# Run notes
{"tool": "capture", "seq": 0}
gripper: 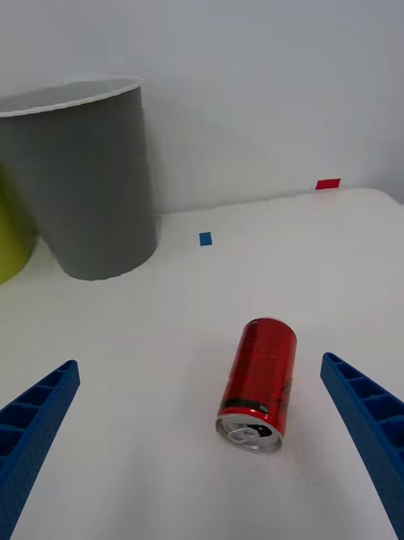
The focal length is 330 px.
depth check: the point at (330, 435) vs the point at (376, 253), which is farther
point at (376, 253)

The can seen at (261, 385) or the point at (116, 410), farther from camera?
point at (116, 410)

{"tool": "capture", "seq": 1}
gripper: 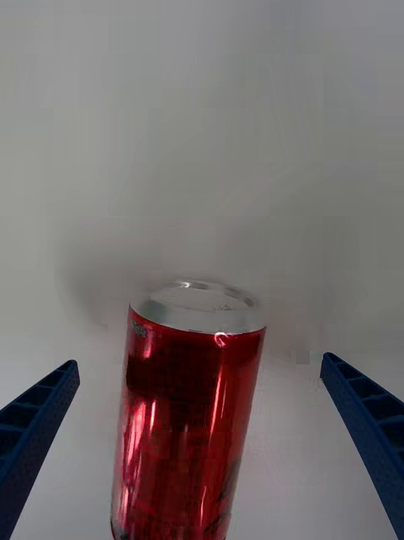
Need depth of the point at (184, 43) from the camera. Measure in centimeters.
14.0

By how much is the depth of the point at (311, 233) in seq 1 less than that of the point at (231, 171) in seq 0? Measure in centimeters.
43.9

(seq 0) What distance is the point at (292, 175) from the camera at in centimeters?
59.5

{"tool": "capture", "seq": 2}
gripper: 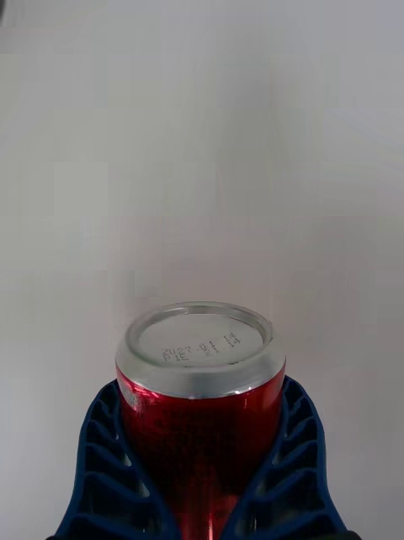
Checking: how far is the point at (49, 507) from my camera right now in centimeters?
19.8

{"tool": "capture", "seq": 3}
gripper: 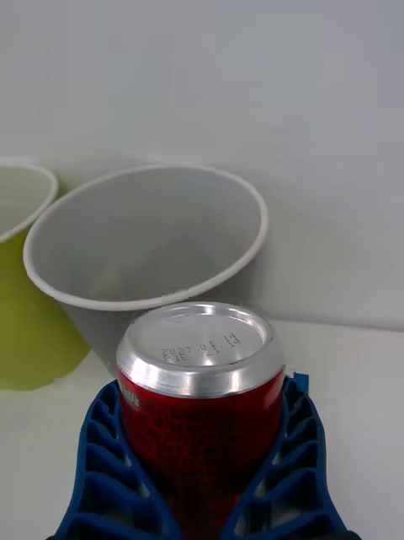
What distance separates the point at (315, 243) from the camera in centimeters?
38.8

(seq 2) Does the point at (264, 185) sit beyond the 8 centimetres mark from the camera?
yes

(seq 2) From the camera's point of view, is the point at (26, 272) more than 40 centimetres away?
no

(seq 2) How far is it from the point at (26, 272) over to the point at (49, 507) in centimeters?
14.3

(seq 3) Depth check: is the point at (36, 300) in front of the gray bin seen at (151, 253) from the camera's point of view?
yes

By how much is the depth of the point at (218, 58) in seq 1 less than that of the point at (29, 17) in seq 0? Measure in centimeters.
28.5

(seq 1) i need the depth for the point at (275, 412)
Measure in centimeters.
15.7

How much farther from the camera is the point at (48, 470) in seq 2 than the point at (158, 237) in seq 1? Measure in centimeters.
4.2

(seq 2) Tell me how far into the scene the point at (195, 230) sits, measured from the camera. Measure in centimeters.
17.9

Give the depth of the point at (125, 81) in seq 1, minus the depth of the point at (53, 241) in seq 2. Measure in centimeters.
-4.6

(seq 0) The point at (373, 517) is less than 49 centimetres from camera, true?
yes

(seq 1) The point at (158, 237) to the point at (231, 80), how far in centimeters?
7.4

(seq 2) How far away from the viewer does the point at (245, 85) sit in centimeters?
17.3

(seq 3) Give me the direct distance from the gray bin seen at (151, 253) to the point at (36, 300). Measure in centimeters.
14.4

